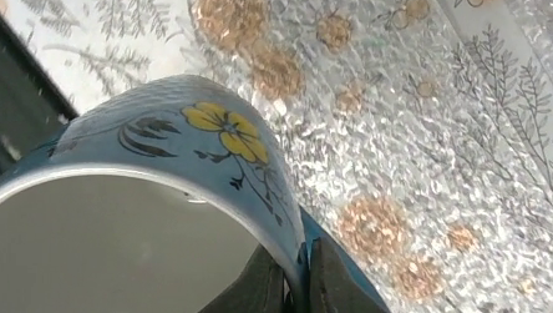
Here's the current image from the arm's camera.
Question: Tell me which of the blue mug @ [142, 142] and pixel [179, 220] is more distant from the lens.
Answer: pixel [179, 220]

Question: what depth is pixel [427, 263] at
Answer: 316 mm

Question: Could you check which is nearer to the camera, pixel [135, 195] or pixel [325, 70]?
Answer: pixel [135, 195]

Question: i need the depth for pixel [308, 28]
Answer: 290 mm

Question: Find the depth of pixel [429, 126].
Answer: 293 mm

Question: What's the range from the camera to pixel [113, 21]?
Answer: 309 mm

